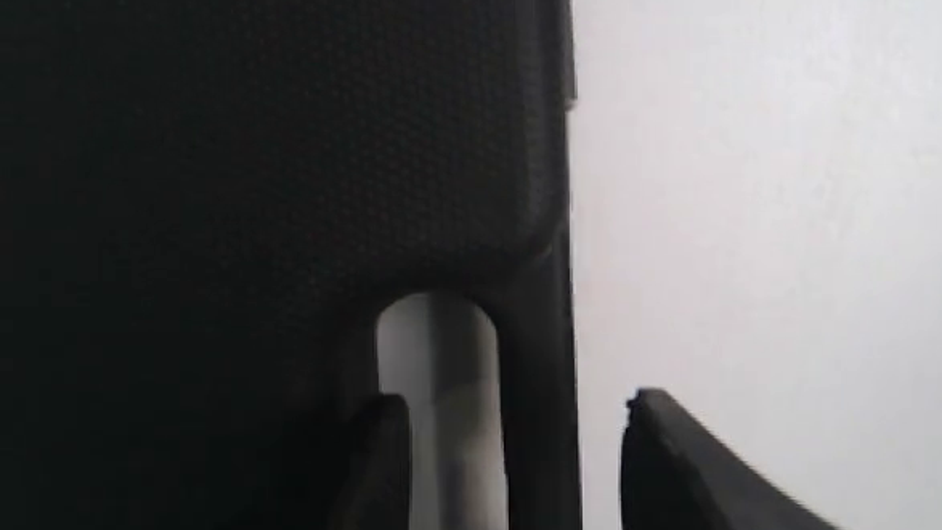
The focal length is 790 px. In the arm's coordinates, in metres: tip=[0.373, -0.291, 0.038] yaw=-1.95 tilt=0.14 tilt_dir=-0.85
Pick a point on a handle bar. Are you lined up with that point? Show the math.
Handle bar: pixel (548, 484)
Going straight down, the gripper lands at: (518, 461)
Offset right in the picture ~ 0.005 m
Offset up in the picture ~ -0.004 m
Picture right, in the arm's axes = (cos(yaw), sin(yaw)) = (cos(-1.95), sin(-1.95)) = (-0.370, -0.929)
Picture up, in the arm's axes = (-sin(yaw), cos(yaw)) = (0.929, -0.370)
Move = offset right * picture right + offset up * picture up = 0.005 * (-0.370, -0.929) + (-0.004) * (0.929, -0.370) = (-0.006, -0.003) m
New position = tip + move = (0.373, -0.291) + (-0.006, -0.003) = (0.367, -0.294) m
Length of the move = sqrt((-0.006)**2 + (-0.003)**2) = 0.007 m
Lined up (within 0.02 m)? 0.007 < 0.02, so yes
